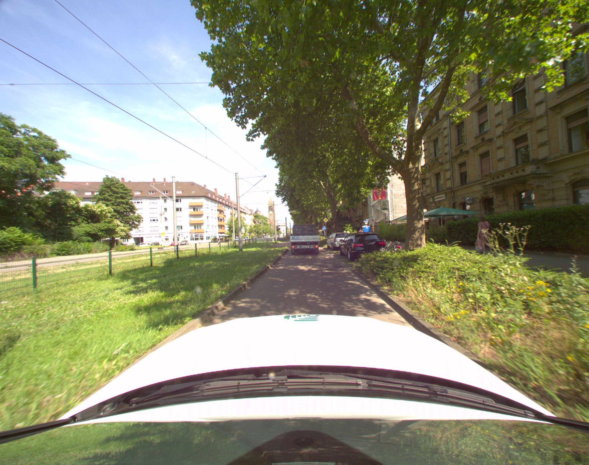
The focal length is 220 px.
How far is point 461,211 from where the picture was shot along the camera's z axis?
61.3 feet

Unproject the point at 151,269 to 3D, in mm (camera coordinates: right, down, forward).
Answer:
(-7515, 1928, 11292)

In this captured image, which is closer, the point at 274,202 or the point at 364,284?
the point at 364,284

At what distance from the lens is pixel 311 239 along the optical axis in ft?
50.0

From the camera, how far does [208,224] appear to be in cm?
7501

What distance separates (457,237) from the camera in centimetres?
1371

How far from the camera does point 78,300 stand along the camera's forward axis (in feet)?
18.9

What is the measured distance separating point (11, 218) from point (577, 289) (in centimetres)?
4717

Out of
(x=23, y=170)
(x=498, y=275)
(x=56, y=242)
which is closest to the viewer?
(x=498, y=275)

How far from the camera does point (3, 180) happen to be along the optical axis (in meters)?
24.8

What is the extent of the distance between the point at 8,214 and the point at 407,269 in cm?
4585

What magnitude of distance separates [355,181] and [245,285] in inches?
303

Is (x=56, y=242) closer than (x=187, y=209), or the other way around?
(x=56, y=242)

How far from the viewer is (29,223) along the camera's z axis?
94.8ft

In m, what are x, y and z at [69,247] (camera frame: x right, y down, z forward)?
(-30.96, 2.12, 29.81)

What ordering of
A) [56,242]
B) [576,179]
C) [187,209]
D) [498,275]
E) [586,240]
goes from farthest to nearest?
1. [187,209]
2. [56,242]
3. [576,179]
4. [586,240]
5. [498,275]

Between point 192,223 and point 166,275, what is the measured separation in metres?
67.7

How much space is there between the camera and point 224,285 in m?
6.32

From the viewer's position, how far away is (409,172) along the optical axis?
7652 millimetres

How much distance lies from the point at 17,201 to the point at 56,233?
5788mm

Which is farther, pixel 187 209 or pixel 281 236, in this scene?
pixel 187 209

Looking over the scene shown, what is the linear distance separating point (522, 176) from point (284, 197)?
3507cm

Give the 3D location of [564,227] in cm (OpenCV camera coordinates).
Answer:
(1013, -13, 840)
